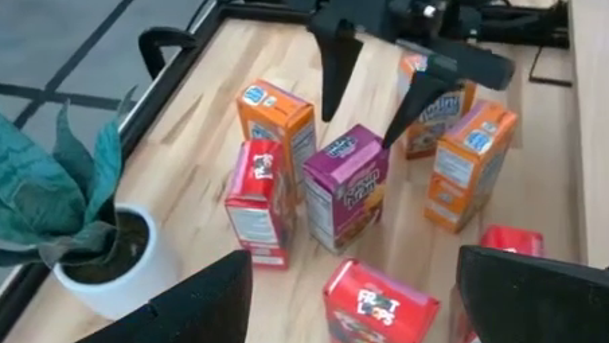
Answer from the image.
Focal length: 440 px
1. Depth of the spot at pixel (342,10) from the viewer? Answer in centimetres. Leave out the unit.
30.1
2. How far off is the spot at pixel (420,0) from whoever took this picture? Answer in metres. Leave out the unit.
0.273
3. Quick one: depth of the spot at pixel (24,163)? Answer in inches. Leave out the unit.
14.1
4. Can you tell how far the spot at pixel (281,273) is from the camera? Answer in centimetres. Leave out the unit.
45.7
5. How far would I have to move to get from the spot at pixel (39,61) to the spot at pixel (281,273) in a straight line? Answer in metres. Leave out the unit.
2.346
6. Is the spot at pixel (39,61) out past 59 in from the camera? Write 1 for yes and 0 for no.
1
